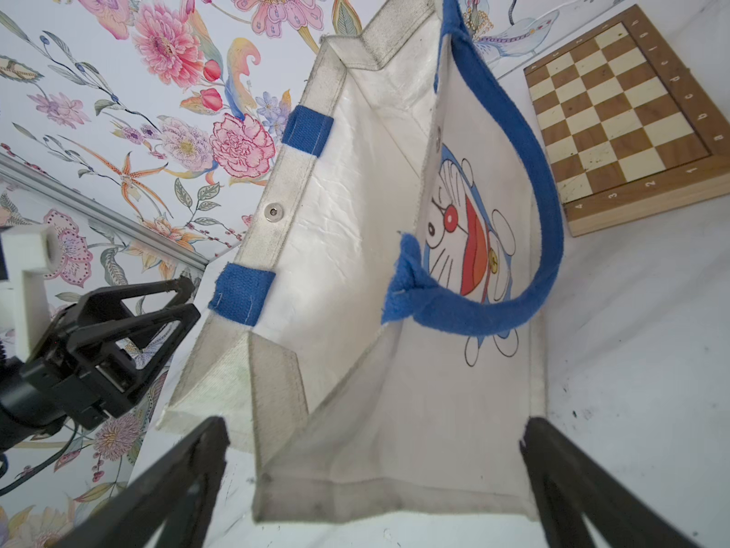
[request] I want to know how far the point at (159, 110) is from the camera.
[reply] Approx. 59.7 centimeters
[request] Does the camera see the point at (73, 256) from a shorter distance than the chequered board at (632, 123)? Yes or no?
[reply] No
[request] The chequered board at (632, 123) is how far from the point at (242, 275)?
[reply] Approx. 36.9 centimeters
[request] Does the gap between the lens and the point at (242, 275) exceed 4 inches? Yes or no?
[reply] Yes
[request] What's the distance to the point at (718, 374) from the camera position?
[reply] Approx. 20.5 centimeters
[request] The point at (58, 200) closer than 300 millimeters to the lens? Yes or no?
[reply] No
